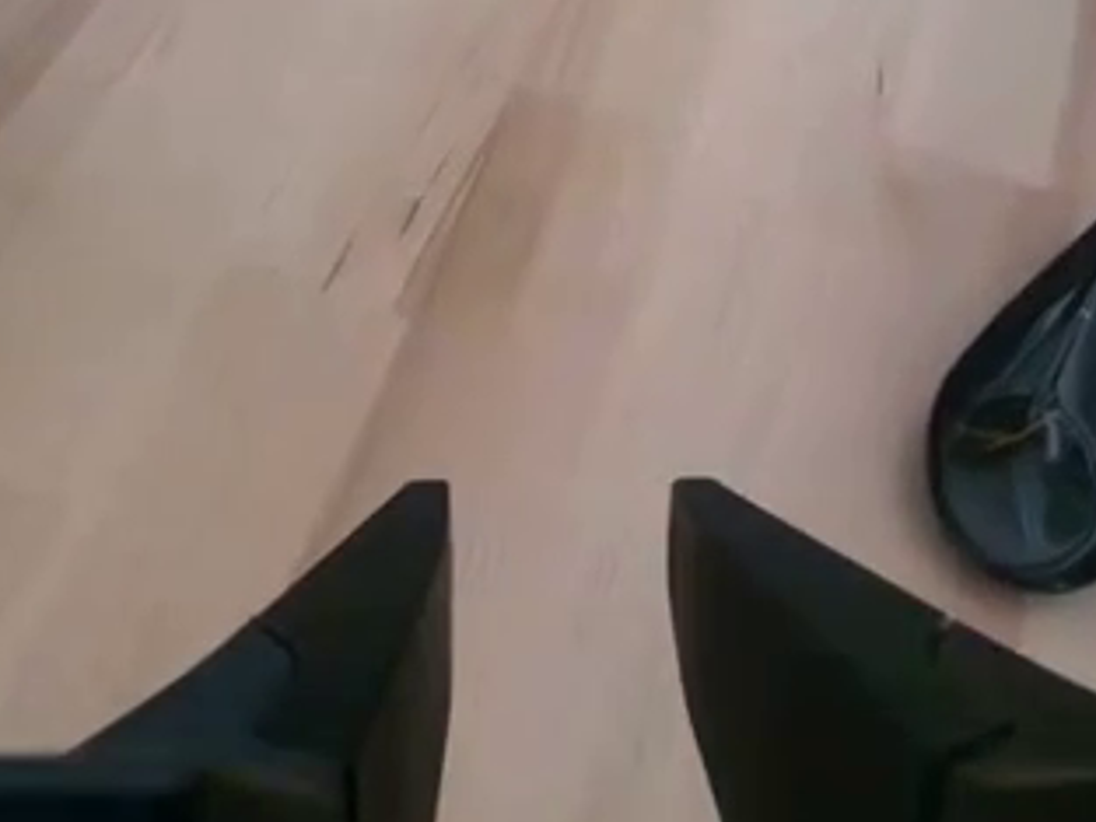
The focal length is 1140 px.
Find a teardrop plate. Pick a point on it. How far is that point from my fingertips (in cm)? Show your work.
Where the fingertips would meet: pixel (569, 540), depth ≈ 11.0 cm
Teardrop plate: pixel (1059, 404), depth ≈ 23.3 cm
Ahead = object depth - fingertip depth = 23.3 - 11.0 = 12.3 cm
Right of the fingertips ≈ 11.3 cm
Down from the fingertips ≈ -0.6 cm
Distance = √(ahead² + right² + down²) = √(12.3² + 11.3² + (-0.6)²) = 16.7 cm
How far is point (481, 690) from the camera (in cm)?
21.3
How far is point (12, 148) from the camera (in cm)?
26.9
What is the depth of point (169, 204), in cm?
26.3
